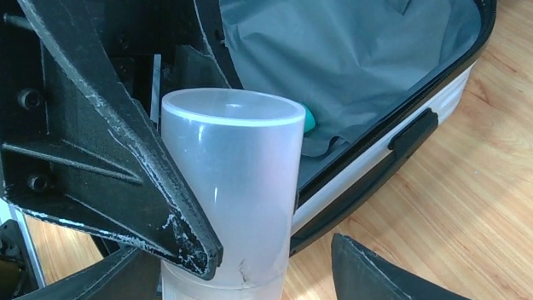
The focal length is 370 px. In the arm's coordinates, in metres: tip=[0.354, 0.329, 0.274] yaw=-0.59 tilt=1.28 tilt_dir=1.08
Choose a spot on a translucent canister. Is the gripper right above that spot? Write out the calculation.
Translucent canister: pixel (230, 129)
Going straight down, the gripper lands at: (231, 244)
Gap right in the picture ~ 0.021 m
Gap up in the picture ~ 0.018 m
Picture right, in the arm's axes = (cos(yaw), sin(yaw)) = (cos(-0.59), sin(-0.59)) = (0.831, -0.556)
Picture up, in the arm's axes = (-sin(yaw), cos(yaw)) = (0.556, 0.831)
Move = gap right * picture right + gap up * picture up = 0.021 * (0.831, -0.556) + 0.018 * (0.556, 0.831) = (0.027, 0.003) m
Goal = tip + move = (0.354, 0.329) + (0.027, 0.003) = (0.381, 0.332) m
Length of the move = sqrt(0.027**2 + 0.003**2) = 0.027 m
Lined up (within 0.02 m)? 0.027 >= 0.02, so no
